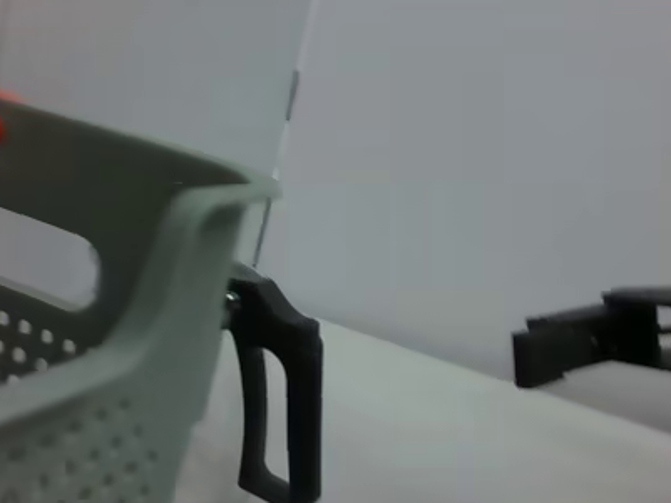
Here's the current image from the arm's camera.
<question>What is the distance between the camera and pixel (67, 164)?</question>
<answer>33.2 cm</answer>
<question>What is the distance between the camera and pixel (122, 298)?</question>
<answer>32.5 cm</answer>
<question>What is the distance between the camera and pixel (216, 32)?</question>
<answer>75.2 cm</answer>
<question>What is the distance between the camera and pixel (486, 431)?</question>
<answer>70.5 cm</answer>
<question>What is the distance between the camera and pixel (457, 2)?</question>
<answer>83.1 cm</answer>
<question>What is the distance between the camera and pixel (424, 293)?</question>
<answer>86.7 cm</answer>
<question>Checking: how far is pixel (122, 298) from pixel (486, 431)?</question>
<answer>43.1 cm</answer>
